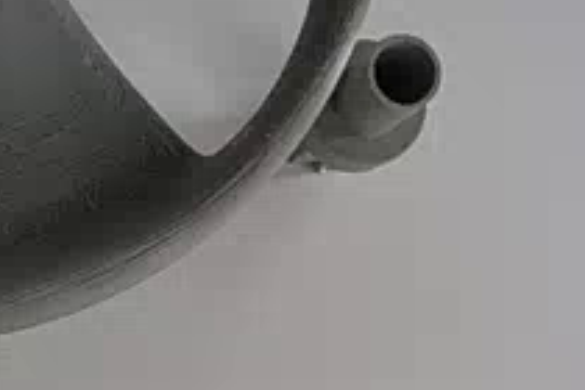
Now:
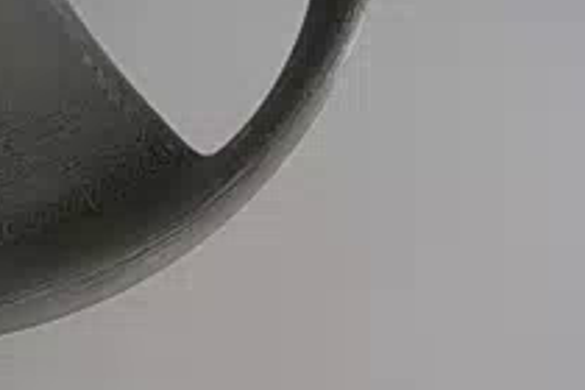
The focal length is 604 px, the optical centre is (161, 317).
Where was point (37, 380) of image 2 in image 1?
out of view
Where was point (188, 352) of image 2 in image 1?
out of view
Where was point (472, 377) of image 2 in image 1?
out of view
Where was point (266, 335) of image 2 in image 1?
out of view
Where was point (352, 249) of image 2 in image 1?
out of view
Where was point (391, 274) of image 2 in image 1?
out of view
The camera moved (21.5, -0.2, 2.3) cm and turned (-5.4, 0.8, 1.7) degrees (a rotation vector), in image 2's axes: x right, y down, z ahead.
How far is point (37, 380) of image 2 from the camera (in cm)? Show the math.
Match in image 1: out of view, so can't triangulate
Depth by eye ≈ 39.0 cm
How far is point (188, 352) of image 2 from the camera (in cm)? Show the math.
Match in image 1: out of view, so can't triangulate
Depth by eye ≈ 40.1 cm
